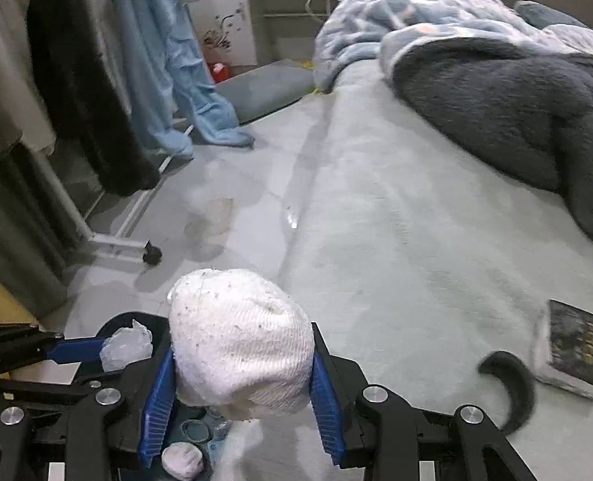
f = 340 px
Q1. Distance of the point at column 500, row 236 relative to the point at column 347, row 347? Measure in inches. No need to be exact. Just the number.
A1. 6

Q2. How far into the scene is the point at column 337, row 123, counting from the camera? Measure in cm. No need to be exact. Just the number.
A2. 43

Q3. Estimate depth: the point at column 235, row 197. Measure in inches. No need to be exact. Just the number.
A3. 37

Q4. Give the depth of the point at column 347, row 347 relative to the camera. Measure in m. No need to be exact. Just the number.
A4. 0.20

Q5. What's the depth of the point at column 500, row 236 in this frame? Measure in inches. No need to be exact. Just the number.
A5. 10

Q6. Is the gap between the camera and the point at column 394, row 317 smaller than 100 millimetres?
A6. no

